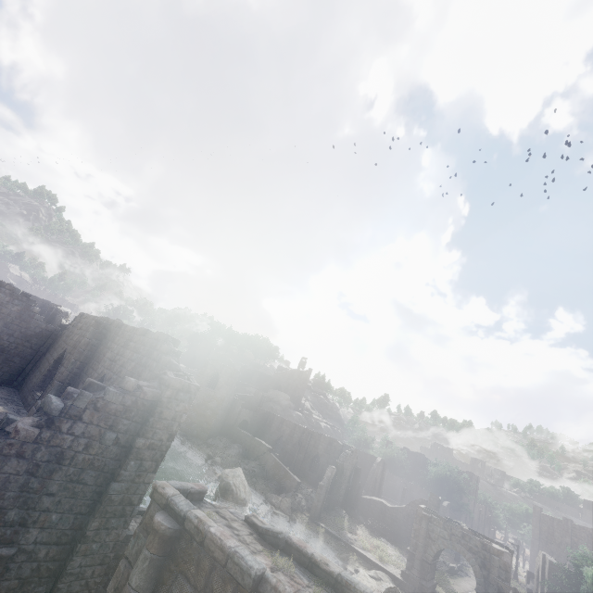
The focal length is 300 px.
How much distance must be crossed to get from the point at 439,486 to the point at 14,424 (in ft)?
243

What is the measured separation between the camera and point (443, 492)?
61719 mm

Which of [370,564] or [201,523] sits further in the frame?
[370,564]

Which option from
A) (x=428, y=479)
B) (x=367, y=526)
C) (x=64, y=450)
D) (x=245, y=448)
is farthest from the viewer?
(x=428, y=479)

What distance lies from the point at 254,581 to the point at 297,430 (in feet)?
161

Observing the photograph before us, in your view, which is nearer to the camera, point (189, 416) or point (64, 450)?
point (64, 450)

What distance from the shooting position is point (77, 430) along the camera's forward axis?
9219 millimetres

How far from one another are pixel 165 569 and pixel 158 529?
0.74 metres

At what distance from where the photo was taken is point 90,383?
9.83m

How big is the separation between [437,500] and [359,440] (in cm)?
4012

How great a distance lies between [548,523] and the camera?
5925 centimetres

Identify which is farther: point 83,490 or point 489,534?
point 489,534

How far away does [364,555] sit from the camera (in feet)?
94.4

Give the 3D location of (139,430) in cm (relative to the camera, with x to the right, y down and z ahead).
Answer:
(-557, 474, 1051)

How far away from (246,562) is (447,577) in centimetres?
3936

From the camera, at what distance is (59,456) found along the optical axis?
8.93 m

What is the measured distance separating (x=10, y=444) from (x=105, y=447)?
2.44m

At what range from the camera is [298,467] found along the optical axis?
47.3 m

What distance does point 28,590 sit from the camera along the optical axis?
27.9ft

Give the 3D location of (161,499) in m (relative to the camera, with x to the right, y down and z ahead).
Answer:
(-3.17, 4.78, 6.97)

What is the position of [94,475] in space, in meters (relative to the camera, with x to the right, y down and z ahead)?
(-6.53, 5.81, 9.60)

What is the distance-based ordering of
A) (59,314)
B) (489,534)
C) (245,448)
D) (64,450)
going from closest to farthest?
(64,450), (59,314), (245,448), (489,534)

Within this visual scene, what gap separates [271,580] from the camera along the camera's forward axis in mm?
5215
